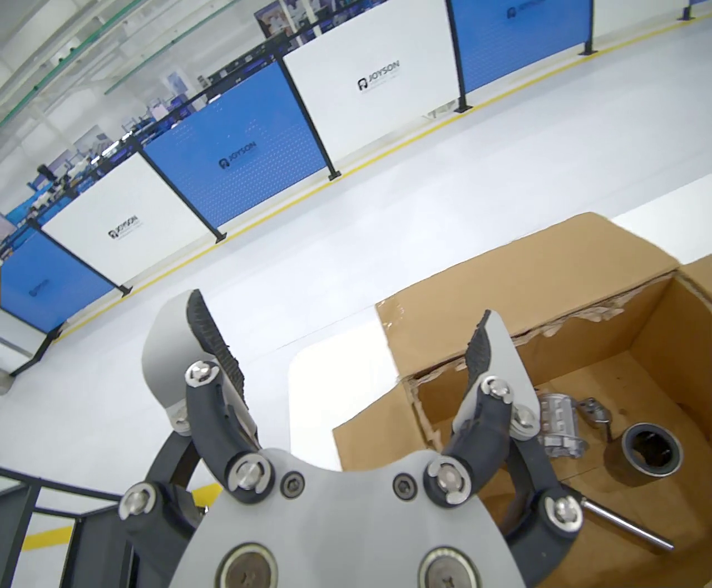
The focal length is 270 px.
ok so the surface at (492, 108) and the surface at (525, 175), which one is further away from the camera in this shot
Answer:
The surface at (492, 108)
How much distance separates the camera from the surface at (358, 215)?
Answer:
About 7.0ft
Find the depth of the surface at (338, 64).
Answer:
About 7.0ft
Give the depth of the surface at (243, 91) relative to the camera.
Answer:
About 6.9ft
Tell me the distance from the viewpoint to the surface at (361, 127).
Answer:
About 8.2ft
